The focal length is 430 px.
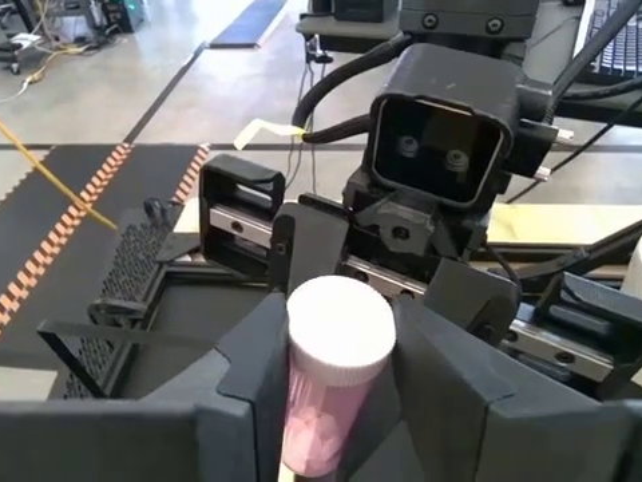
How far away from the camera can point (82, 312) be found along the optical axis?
164.8 cm

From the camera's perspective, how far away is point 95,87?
3.33 m

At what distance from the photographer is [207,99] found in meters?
3.04

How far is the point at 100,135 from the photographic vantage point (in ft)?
8.95

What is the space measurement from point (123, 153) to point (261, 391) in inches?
110.59

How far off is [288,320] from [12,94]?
4224mm

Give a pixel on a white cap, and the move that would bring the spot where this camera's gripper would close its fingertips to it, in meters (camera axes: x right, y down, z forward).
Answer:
(336, 351), offset (-0.001, 0.003, -0.017)

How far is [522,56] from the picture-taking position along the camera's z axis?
0.664 feet

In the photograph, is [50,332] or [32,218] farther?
[32,218]

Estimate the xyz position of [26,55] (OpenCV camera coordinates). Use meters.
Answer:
(-2.742, -1.722, 3.860)

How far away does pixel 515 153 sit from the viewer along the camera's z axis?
6.19 inches

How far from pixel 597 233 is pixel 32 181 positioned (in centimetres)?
269.8

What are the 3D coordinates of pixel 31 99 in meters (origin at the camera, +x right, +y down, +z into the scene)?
(-2.241, -1.092, 3.216)

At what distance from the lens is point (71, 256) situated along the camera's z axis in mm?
1887

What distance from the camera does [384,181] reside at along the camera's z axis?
17.6 cm

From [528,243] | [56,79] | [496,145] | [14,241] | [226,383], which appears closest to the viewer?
[226,383]

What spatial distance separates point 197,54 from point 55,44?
1471mm

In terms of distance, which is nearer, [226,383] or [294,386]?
[226,383]
